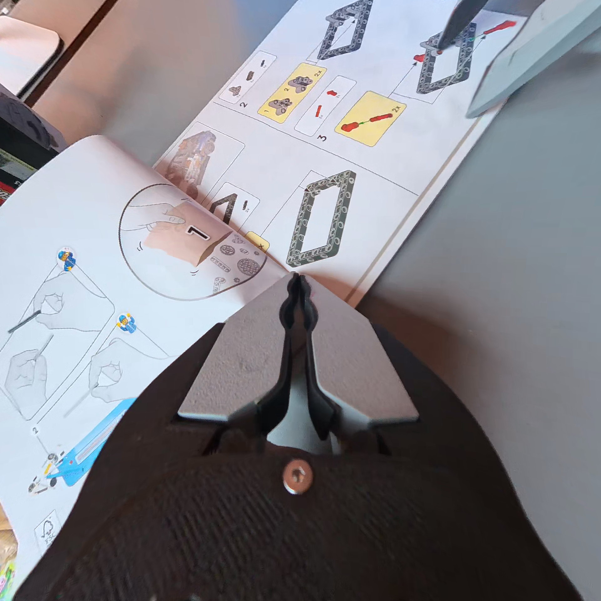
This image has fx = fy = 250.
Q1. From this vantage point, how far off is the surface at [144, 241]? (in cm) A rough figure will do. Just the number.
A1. 14

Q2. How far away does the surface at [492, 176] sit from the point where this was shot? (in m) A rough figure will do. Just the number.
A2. 0.15

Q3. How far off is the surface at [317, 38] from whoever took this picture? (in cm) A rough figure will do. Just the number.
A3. 21

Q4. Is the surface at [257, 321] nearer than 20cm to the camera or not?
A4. Yes.

